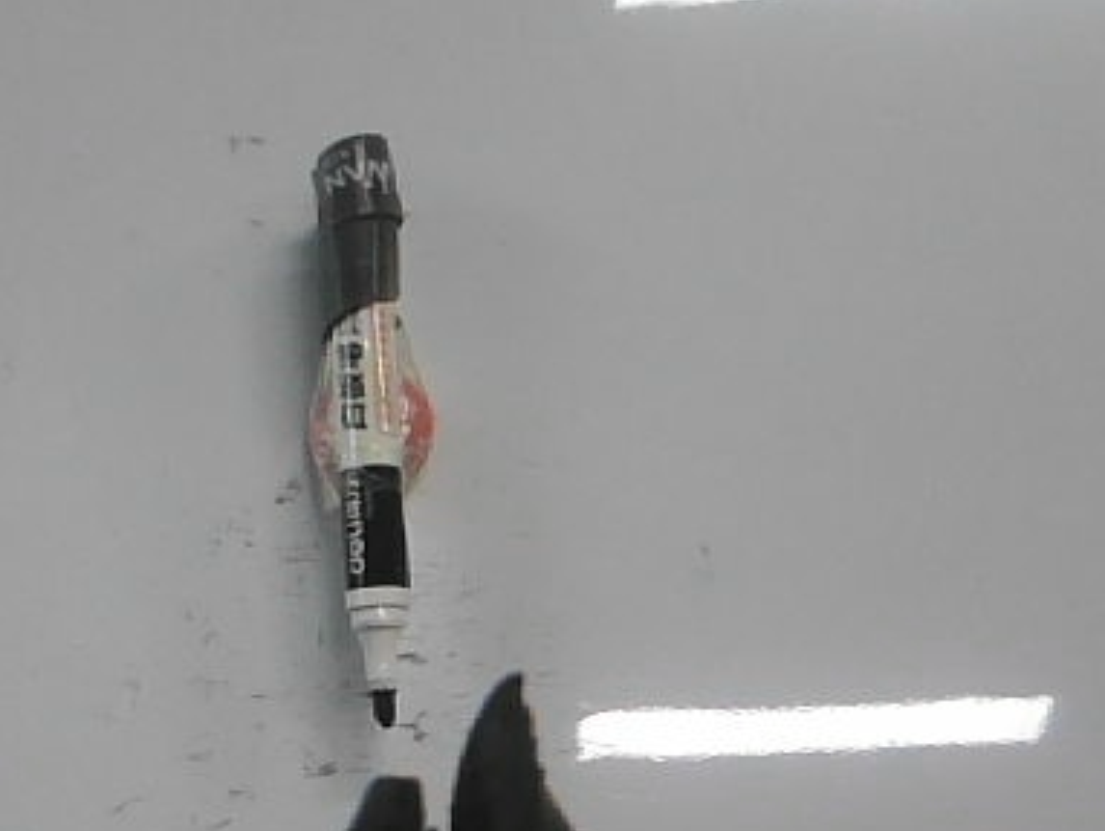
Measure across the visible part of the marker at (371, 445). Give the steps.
Real size ~ 13.3 cm
Endpoints: (371, 134), (371, 705)
Apparent size = 705 - 134 = 571 px
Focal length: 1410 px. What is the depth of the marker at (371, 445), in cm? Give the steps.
Distance from the camera = focal length * real size / apparent size = 1410 * 13.3 / 571 = 32.8 cm
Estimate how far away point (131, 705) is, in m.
0.34
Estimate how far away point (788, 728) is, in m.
0.33
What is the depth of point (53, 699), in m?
0.34
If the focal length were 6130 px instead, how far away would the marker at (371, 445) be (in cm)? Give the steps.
Distance from the camera = focal length * real size / apparent size = 6130 * 13.3 / 571 = 142.8 cm
